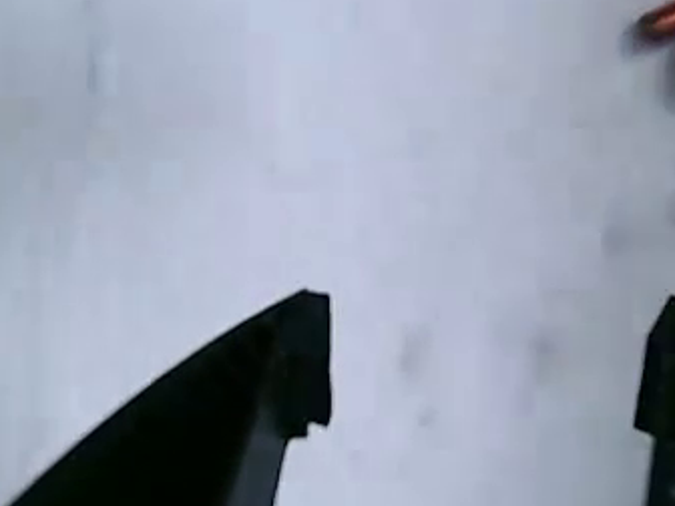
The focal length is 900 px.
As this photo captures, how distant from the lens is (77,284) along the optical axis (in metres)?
0.253

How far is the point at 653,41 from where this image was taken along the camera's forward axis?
0.822 feet

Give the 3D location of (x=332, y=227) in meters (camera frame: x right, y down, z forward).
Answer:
(-0.001, -0.007, 0.251)

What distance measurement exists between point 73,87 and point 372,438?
0.128 meters

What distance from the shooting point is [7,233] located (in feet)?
0.836

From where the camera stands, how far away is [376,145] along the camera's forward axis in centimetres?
25.2

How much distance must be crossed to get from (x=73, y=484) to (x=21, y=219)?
0.173 metres

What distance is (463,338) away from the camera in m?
0.248

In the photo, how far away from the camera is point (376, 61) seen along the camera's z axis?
0.254 metres

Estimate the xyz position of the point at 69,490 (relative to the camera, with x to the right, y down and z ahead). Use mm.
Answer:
(-27, 24, 95)

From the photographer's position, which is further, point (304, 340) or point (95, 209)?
point (95, 209)

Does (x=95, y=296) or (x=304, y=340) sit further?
(x=95, y=296)

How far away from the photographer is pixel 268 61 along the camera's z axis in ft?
0.838

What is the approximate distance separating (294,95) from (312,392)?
144 mm

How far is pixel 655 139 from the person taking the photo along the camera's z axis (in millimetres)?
249

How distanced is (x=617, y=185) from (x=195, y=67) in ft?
0.404

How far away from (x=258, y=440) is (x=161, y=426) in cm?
1.1

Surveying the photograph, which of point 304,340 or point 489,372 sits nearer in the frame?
point 304,340

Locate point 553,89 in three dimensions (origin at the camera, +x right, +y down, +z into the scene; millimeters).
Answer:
(61, -46, 252)

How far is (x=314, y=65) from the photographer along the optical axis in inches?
10.03
